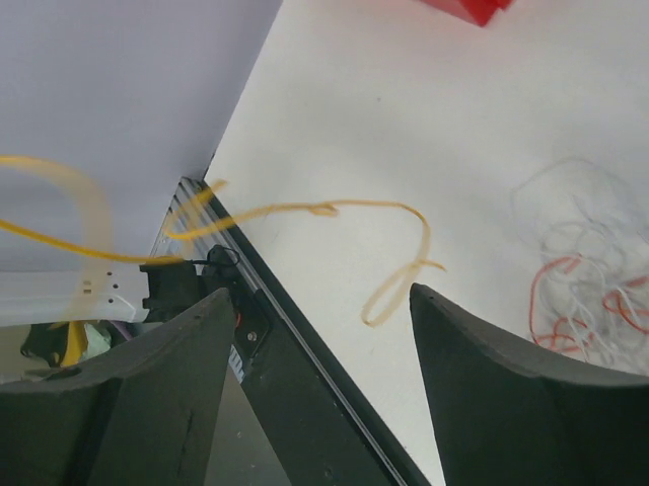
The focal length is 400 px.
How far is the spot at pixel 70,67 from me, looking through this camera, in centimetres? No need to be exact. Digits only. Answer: 58
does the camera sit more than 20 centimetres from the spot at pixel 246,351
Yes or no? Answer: yes
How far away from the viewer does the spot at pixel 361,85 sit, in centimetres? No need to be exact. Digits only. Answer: 48
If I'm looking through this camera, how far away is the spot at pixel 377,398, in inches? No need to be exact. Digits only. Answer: 17
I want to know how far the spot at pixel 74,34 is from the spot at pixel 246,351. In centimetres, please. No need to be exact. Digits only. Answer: 52
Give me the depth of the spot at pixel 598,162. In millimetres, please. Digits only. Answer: 303
